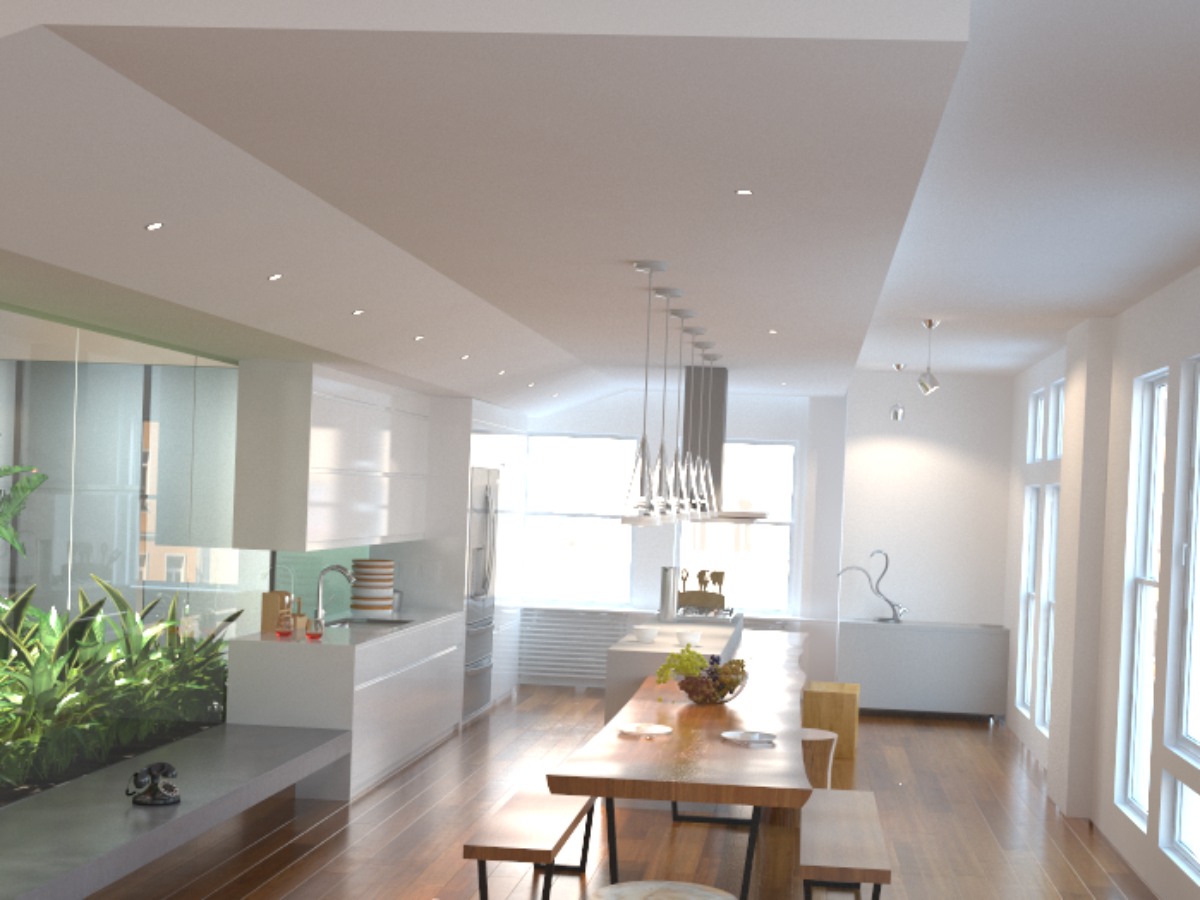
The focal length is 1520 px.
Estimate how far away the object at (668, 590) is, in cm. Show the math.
Edge pixels: (670, 565), (667, 621)
Real size: about 36.1 cm
Size in the image = sqrt((670 - 667)^2 + (621 - 565)^2) = 56 px
Distance = focal length * real size / size in the image = 1520 * 36.1 / 56 = 979.9 cm
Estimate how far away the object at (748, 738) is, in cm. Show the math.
Edge pixels: (721, 737), (776, 739)
Real size: about 21.5 cm
Size in the image = sqrt((776 - 721)^2 + (739 - 737)^2) = 55 px
Distance = focal length * real size / size in the image = 1520 * 21.5 / 55 = 594.2 cm
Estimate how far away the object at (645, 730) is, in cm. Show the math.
Edge pixels: (619, 729), (672, 731)
Real size: about 21.3 cm
Size in the image = sqrt((672 - 619)^2 + (731 - 729)^2) = 53 px
Distance = focal length * real size / size in the image = 1520 * 21.3 / 53 = 610.9 cm
